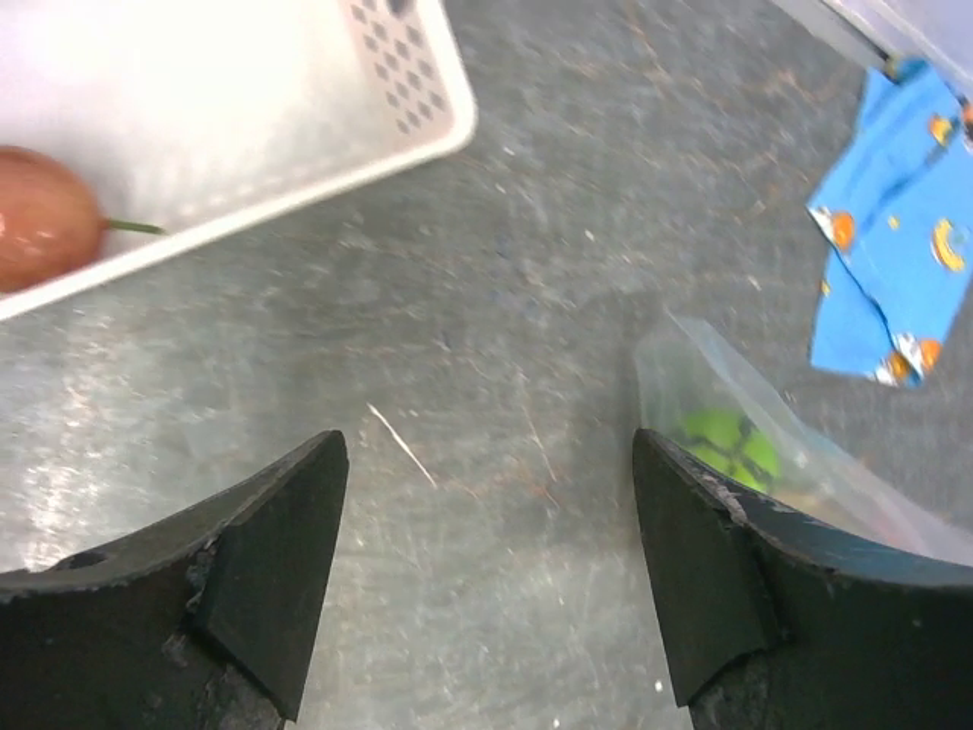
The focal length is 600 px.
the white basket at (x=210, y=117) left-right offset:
left: 14.1cm
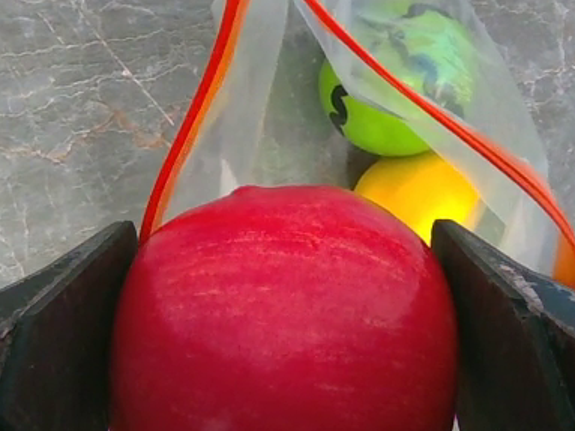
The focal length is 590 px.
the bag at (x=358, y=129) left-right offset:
right: 3.8cm
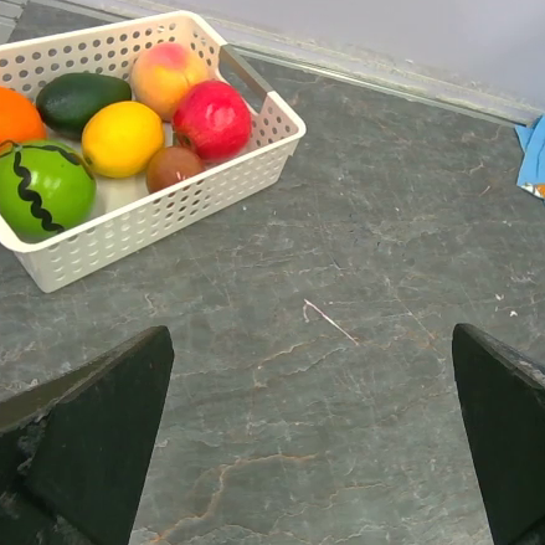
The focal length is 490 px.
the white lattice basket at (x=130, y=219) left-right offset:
left: 14.9cm
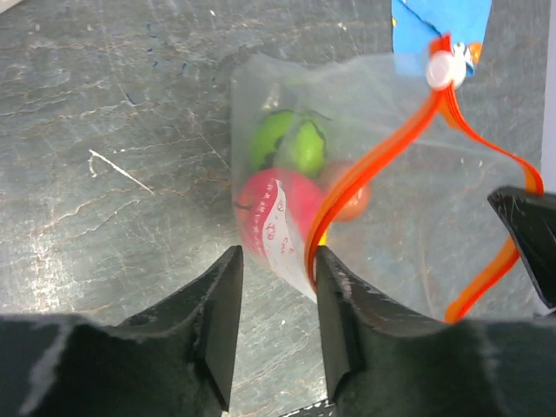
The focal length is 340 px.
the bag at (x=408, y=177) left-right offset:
right: 18.6cm
